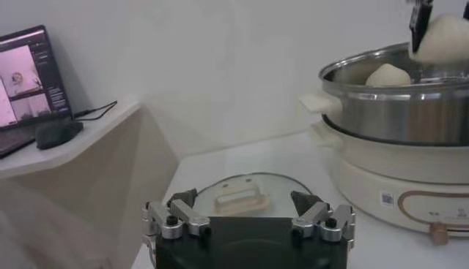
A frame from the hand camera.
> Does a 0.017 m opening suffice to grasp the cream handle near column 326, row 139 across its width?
no
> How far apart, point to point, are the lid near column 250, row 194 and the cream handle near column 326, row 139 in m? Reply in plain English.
0.163 m or so.
